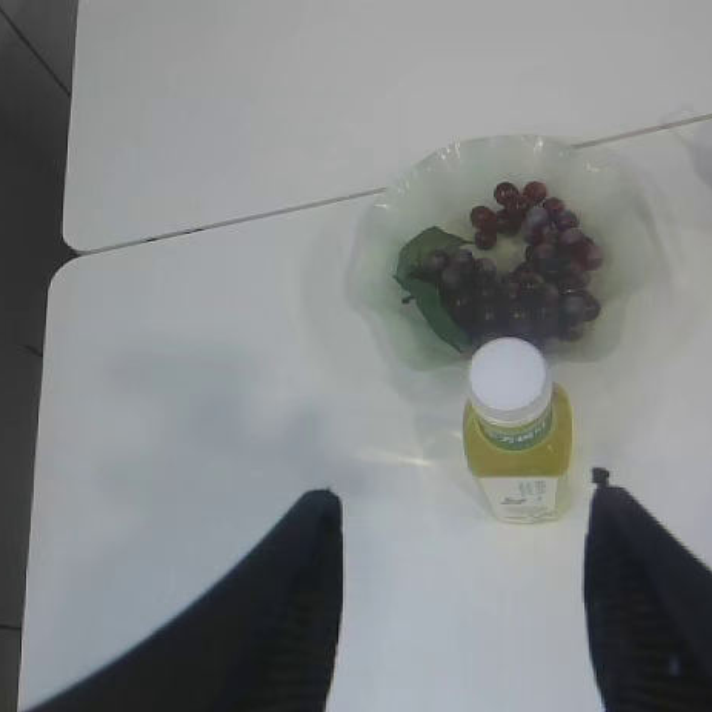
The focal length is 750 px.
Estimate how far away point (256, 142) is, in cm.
72.1
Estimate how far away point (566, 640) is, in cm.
49.2
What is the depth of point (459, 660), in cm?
49.6
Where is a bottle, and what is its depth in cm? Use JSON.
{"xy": [517, 414], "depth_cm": 35.5}
